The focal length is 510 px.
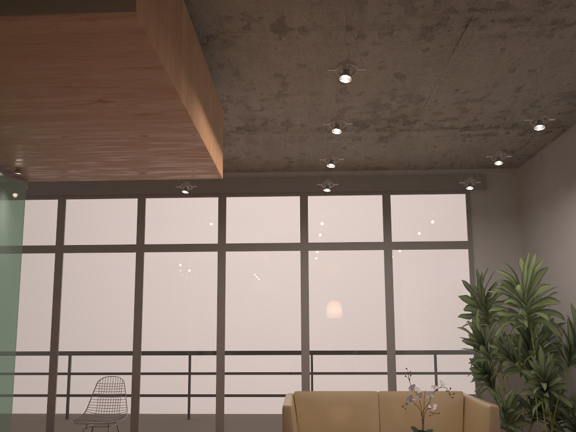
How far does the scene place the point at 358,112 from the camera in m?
4.83

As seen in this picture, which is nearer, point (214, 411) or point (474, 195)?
point (214, 411)

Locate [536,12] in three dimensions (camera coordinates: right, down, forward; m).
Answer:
(1.57, -1.28, 3.40)

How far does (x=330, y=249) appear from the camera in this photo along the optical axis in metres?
6.27

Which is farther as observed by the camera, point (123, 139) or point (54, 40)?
point (123, 139)

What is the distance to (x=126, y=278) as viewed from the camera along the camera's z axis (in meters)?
6.27

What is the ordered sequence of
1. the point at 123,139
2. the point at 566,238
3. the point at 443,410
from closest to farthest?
the point at 123,139, the point at 443,410, the point at 566,238

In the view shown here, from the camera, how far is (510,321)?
15.1 ft

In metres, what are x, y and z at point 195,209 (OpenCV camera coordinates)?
(-1.16, -0.07, 6.44)

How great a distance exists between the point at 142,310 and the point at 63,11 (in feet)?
15.2

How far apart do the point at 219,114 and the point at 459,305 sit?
3755 millimetres

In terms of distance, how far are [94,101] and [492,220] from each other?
5.02m

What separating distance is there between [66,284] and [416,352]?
4343 mm

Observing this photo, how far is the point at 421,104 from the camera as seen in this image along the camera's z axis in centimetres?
467

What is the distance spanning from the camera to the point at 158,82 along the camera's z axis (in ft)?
8.51

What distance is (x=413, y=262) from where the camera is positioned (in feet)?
20.4

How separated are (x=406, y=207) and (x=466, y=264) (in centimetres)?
100

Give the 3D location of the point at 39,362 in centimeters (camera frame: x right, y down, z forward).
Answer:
(-303, 178, 607)

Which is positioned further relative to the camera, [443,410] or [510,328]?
[510,328]

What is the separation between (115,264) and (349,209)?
2978 millimetres

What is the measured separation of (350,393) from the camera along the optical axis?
4.73m

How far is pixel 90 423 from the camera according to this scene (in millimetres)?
5174

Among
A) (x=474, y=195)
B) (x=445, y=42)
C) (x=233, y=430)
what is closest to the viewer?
(x=445, y=42)
